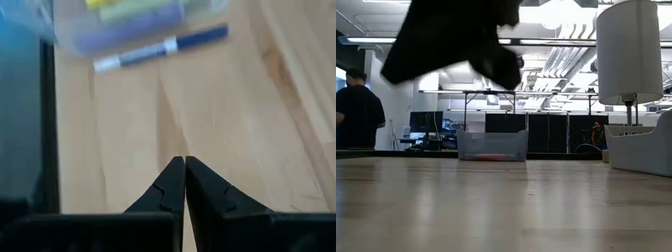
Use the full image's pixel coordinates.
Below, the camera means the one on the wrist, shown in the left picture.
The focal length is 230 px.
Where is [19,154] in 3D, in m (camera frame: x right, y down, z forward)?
(-0.163, 0.032, 0.245)

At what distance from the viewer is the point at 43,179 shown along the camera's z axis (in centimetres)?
22.7

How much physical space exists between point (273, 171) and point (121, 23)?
0.203 m

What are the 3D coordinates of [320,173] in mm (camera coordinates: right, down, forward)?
(106, 33, 156)

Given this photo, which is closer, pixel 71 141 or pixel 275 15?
pixel 275 15

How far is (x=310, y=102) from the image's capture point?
0.170 metres

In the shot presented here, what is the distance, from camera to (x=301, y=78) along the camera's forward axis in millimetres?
176

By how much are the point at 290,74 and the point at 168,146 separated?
114 millimetres

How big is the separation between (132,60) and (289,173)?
0.573 ft

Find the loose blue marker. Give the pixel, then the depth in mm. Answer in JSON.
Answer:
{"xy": [160, 48], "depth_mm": 224}

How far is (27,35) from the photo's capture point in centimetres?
29.6

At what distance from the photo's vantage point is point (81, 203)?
0.684 ft

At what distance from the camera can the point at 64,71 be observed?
258 mm

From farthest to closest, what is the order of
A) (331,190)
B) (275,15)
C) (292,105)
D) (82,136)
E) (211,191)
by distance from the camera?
(82,136), (275,15), (292,105), (331,190), (211,191)

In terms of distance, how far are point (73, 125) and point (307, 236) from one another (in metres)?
0.233

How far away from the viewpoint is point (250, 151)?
0.572 ft

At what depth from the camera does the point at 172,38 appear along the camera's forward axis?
0.732 feet

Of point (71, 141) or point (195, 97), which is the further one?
point (71, 141)
